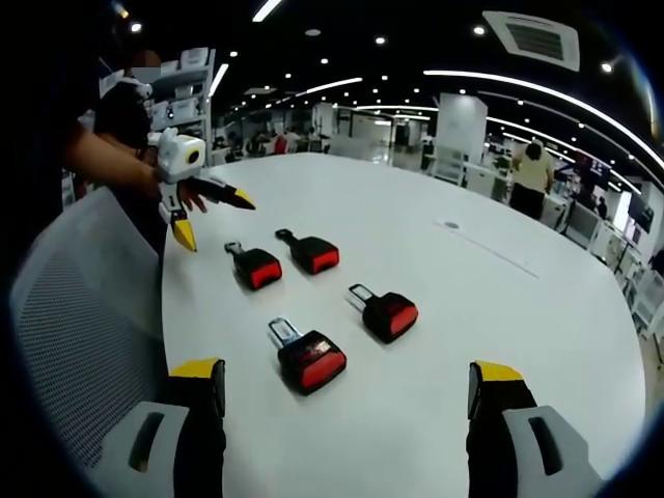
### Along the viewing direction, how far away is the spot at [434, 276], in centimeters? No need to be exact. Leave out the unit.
33

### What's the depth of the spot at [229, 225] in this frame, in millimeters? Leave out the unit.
455

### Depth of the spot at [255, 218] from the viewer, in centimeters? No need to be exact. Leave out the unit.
49

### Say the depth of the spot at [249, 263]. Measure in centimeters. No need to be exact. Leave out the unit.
28

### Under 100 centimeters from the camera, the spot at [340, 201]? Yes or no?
Yes.

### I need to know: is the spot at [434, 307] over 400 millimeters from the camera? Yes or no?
No.

